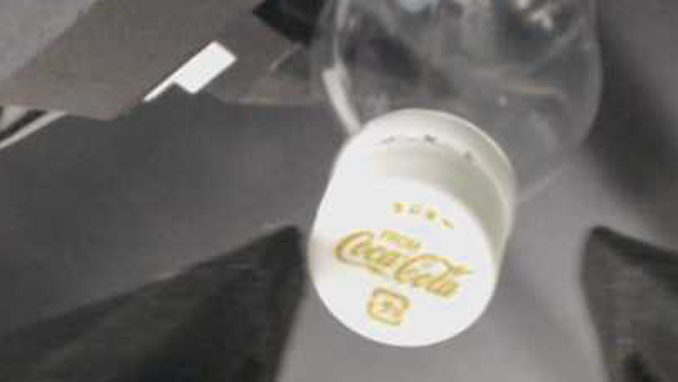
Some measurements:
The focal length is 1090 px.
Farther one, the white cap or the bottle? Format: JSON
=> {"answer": "bottle"}
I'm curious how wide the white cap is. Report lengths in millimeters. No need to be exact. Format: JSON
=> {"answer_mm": 29}
